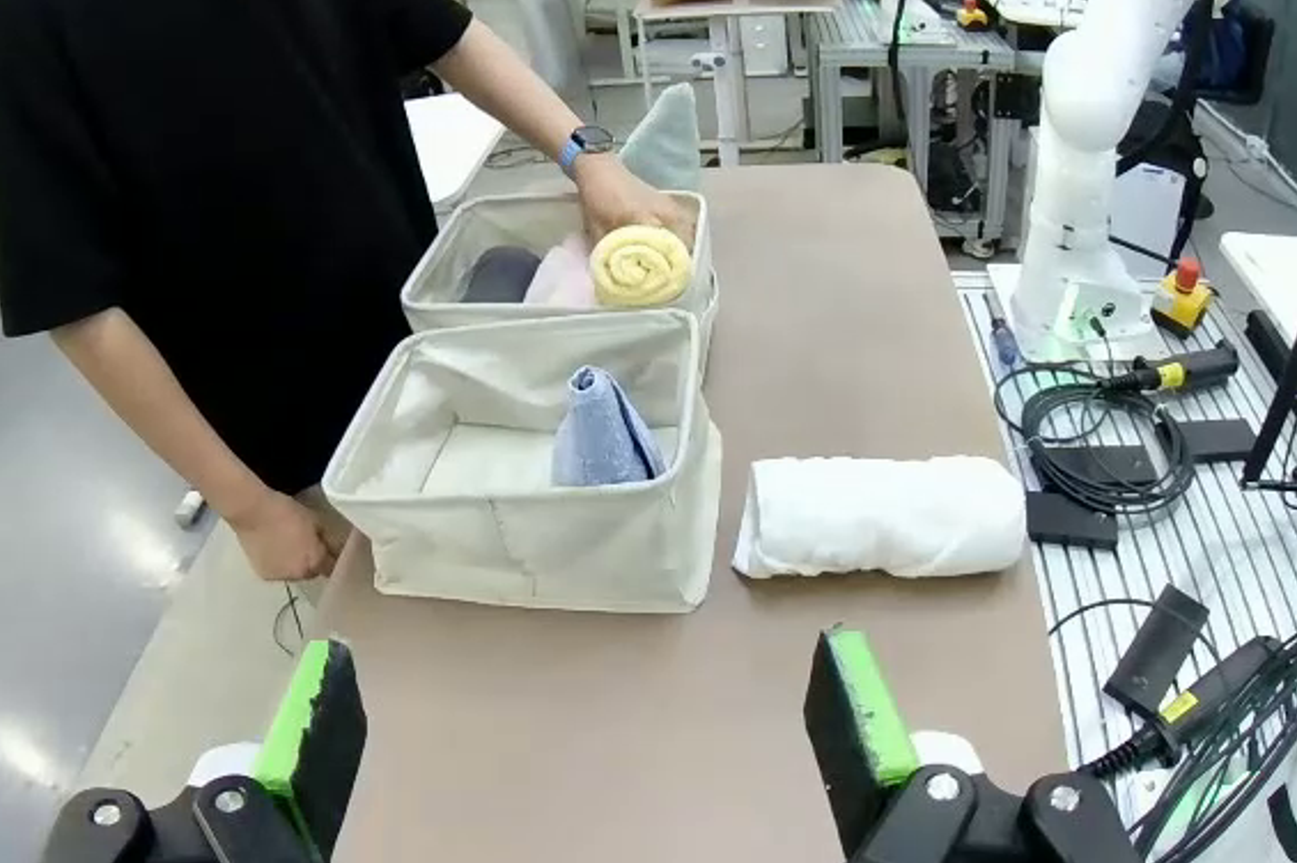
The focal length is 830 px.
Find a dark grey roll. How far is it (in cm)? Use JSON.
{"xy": [501, 278], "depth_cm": 87.9}
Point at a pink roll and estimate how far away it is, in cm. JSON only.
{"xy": [561, 278], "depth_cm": 84.5}
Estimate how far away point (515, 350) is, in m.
0.743
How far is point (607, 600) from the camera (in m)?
0.625
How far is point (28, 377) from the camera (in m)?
3.000
